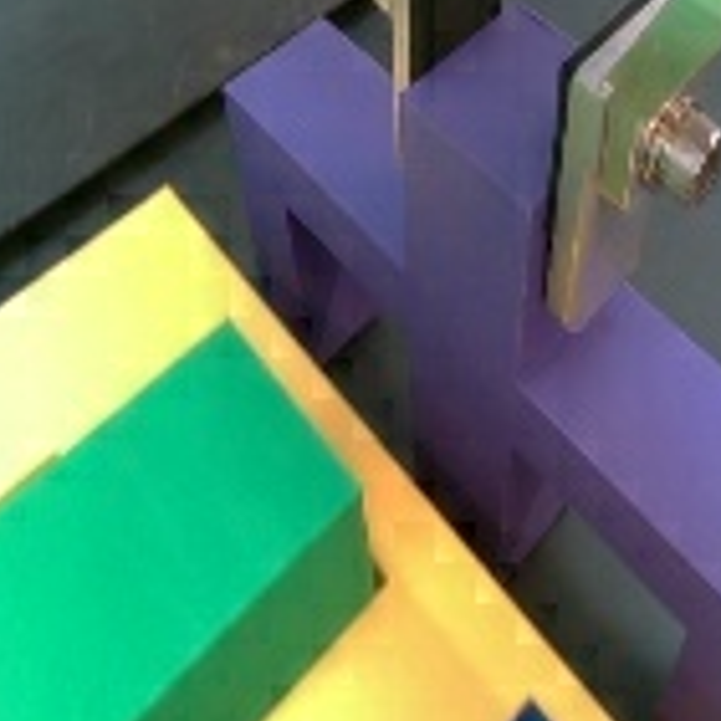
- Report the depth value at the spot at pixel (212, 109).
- It's about 30.7 cm away.
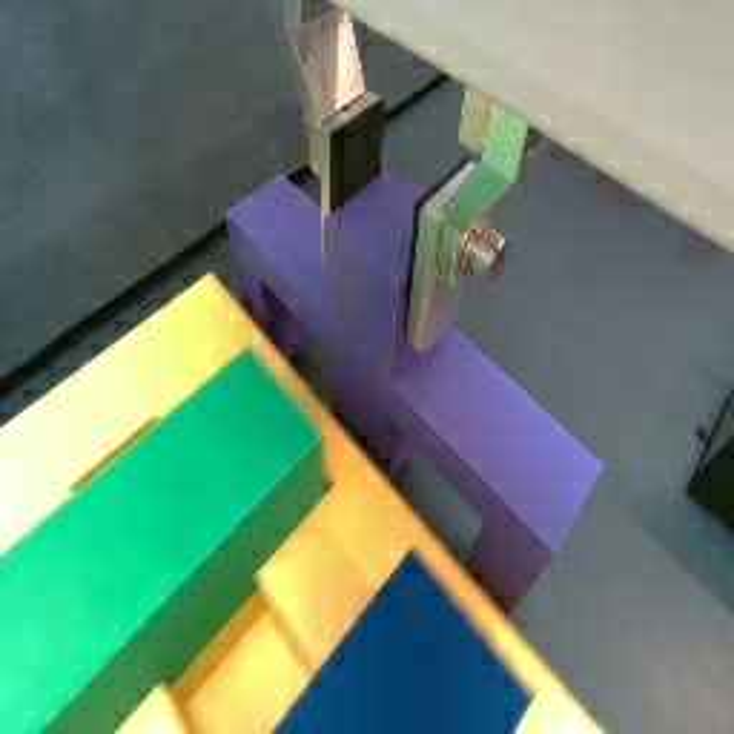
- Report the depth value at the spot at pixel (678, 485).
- It's about 21.4 cm away.
